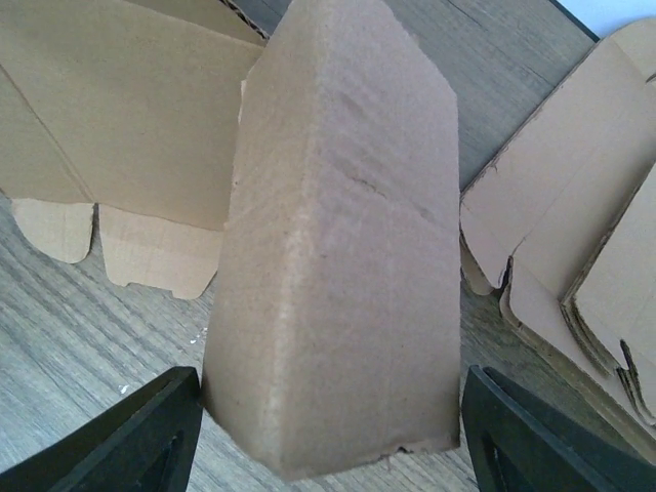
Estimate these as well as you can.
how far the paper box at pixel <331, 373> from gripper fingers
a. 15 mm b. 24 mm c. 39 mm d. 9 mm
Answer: c.
